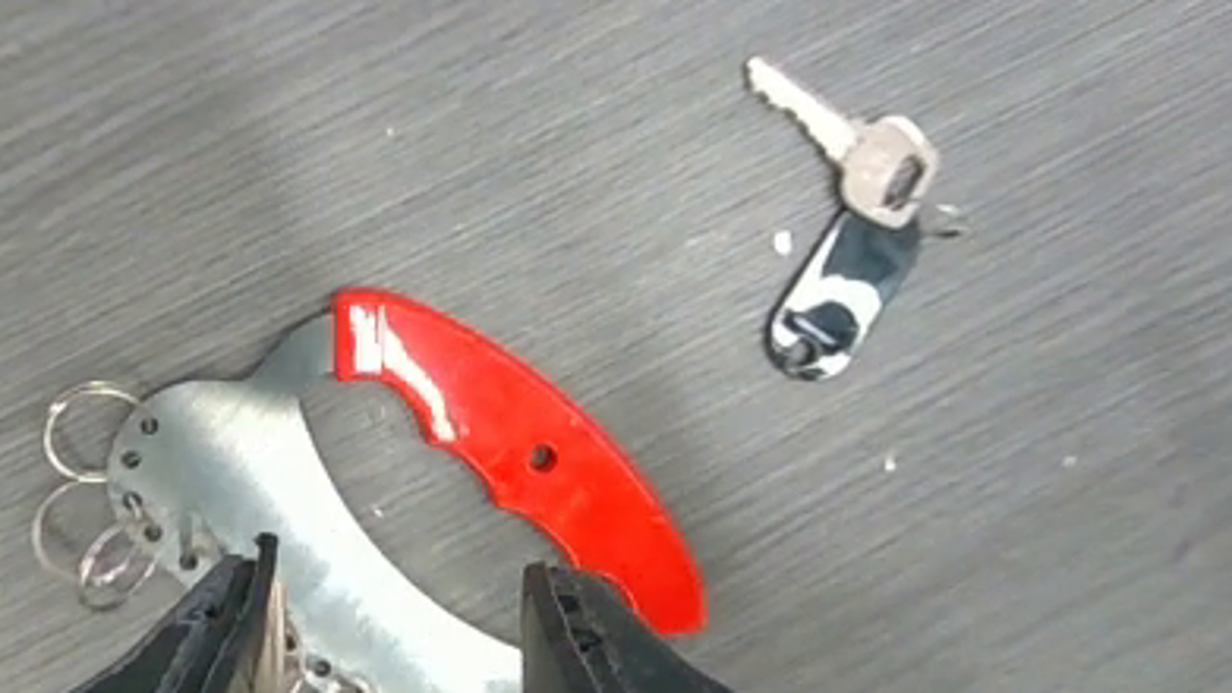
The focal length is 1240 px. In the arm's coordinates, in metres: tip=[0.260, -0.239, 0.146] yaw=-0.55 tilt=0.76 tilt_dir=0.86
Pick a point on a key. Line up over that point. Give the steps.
Key: pixel (883, 162)
Going straight down, the gripper lands at: (325, 445)
Offset right in the image ≈ 0.130 m
Offset up in the image ≈ 0.065 m
Image right, in the arm's axes = (cos(yaw), sin(yaw)) = (cos(-0.55), sin(-0.55)) = (0.853, -0.523)
Image up, in the arm's axes = (-sin(yaw), cos(yaw)) = (0.523, 0.853)
Move = offset right · image right + offset up · image up = 0.130 · (0.853, -0.523) + 0.065 · (0.523, 0.853) = (0.145, -0.013) m
Target = tip + move = (0.260, -0.239) + (0.145, -0.013) = (0.405, -0.252) m
Length of the move = √(0.145² + (-0.013)²) = 0.146 m
Already lined up (within 0.02 m)? 0.146 ≥ 0.02, so no
